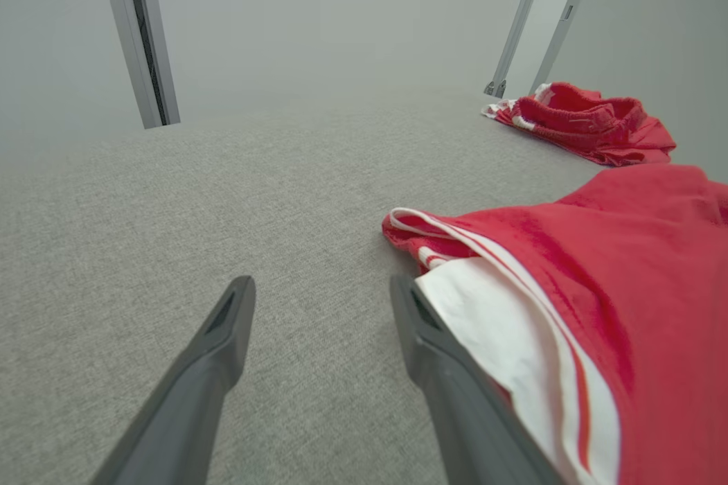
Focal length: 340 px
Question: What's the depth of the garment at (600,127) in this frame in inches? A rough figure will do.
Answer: About 12 in.

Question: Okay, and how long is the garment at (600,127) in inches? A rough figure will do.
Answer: About 7 in.

